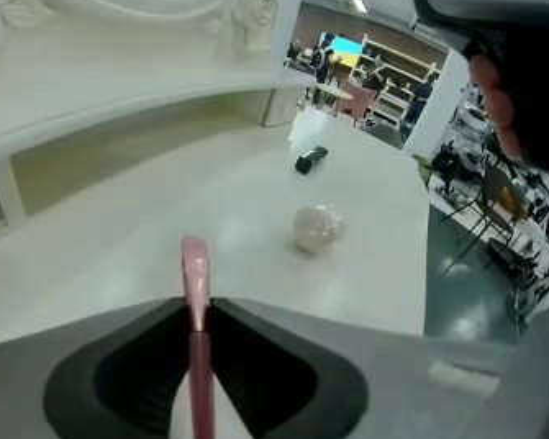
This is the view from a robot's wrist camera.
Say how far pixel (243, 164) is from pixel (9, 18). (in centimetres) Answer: 29.1
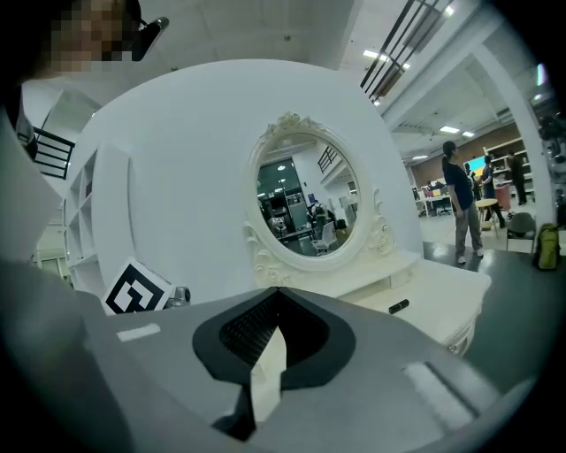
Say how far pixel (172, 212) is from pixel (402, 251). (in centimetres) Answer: 113.2
